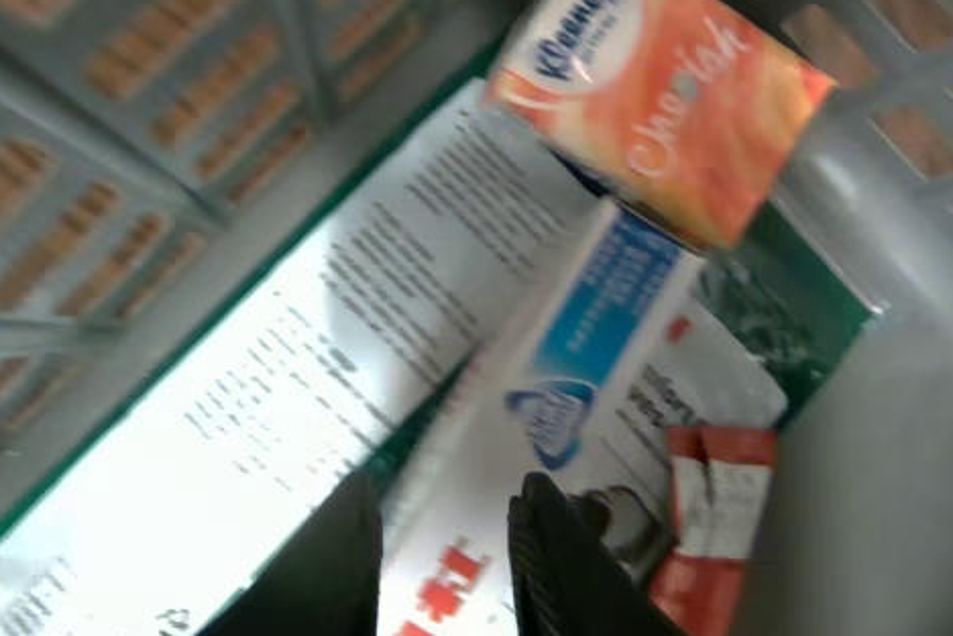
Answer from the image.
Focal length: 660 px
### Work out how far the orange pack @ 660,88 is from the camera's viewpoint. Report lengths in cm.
Around 16.0cm.

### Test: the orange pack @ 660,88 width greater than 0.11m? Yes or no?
no

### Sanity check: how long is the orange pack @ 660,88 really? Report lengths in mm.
About 73mm.

